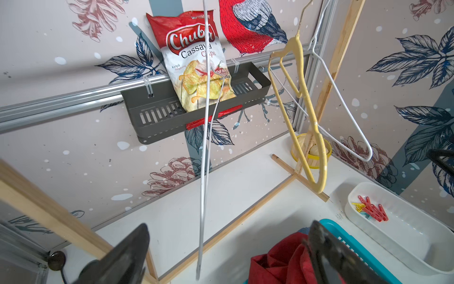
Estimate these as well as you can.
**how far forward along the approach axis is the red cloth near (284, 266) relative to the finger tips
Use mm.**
109 mm

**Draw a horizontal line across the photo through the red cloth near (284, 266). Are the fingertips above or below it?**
above

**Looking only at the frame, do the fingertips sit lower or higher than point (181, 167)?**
lower

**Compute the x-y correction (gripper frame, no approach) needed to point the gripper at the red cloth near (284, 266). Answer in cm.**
11.4 cm right, then 26.0 cm down

